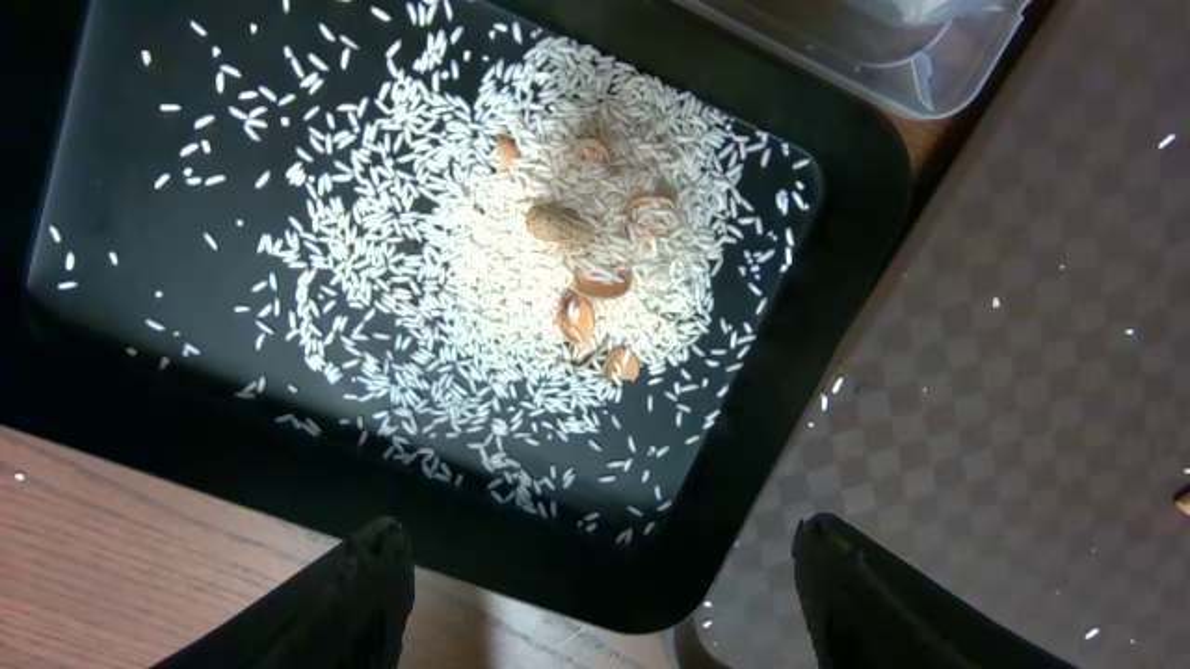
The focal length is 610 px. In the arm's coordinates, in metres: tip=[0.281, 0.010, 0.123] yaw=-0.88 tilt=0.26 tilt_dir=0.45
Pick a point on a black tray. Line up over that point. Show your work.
Black tray: pixel (80, 402)
Spot straight below the gripper: (573, 357)
Gap right in the picture: about -0.161 m
Gap up in the picture: about -0.011 m
Picture right, in the arm's axes = (cos(yaw), sin(yaw)) = (cos(-0.88), sin(-0.88)) = (0.637, -0.771)
Picture up, in the arm's axes = (-sin(yaw), cos(yaw)) = (0.771, 0.637)
Move = gap right * picture right + gap up * picture up = -0.161 * (0.637, -0.771) + (-0.011) * (0.771, 0.637) = (-0.111, 0.117) m
New position = tip + move = (0.281, 0.010) + (-0.111, 0.117) = (0.170, 0.127) m
Distance to move = sqrt((-0.111)^2 + 0.117^2) = 0.161 m
Lined up before the move (within 0.02 m)? 0.161 >= 0.02, so no
